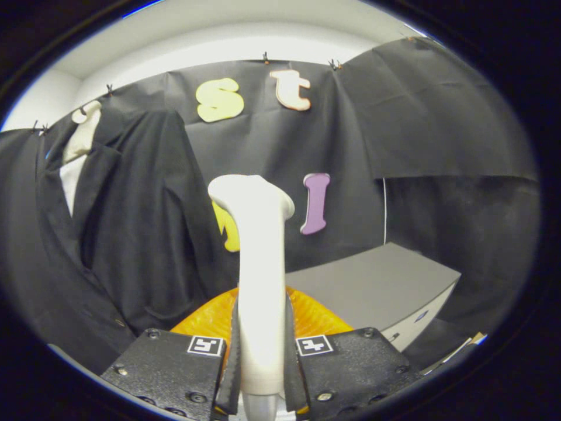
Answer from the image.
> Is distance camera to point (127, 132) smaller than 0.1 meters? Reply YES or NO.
NO
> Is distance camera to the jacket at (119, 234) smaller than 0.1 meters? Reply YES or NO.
NO
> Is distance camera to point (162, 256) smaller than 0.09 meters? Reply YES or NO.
NO
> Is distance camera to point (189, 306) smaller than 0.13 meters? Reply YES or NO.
NO
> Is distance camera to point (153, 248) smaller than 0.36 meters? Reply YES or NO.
YES
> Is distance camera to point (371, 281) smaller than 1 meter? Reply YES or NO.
YES
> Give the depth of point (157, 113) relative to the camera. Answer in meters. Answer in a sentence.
The z-distance from the camera to point (157, 113) is 0.236 meters.
